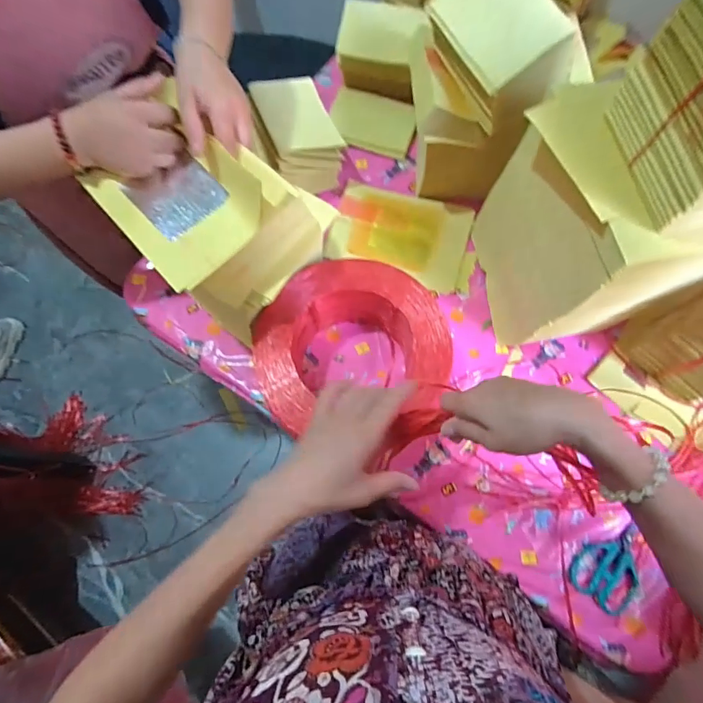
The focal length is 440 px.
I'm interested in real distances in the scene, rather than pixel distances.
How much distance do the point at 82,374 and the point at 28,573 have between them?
59.6cm

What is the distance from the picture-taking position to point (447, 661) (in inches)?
10.19

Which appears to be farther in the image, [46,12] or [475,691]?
[46,12]

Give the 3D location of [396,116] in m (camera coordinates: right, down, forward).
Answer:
(0.082, -0.427, 0.810)

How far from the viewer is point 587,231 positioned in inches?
18.75

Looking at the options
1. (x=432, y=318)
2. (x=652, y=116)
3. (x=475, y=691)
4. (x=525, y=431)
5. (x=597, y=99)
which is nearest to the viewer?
(x=475, y=691)

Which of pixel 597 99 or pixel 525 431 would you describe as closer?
pixel 525 431

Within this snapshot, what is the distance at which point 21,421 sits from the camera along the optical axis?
1.405 meters

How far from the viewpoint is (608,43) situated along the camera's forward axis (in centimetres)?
87.5

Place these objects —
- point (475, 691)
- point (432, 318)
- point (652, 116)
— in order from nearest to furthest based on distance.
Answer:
point (475, 691), point (652, 116), point (432, 318)

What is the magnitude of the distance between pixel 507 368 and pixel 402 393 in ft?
1.165

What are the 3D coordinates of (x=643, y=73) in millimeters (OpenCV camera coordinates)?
(283, -268, 424)

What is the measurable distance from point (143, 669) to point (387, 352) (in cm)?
49.9

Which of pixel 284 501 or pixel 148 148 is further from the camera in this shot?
pixel 148 148

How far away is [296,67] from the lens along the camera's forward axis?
118.6 cm

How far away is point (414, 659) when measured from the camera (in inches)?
10.06

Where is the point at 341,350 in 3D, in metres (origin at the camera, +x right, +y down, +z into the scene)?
(-0.016, -0.001, 0.708)

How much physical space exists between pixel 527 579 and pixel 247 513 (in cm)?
44.6

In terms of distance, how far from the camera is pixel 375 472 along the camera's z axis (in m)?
0.398

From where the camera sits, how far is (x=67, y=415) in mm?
1420

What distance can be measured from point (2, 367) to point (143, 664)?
1.520 metres

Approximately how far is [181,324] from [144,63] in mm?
380

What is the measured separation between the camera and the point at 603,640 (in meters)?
0.563
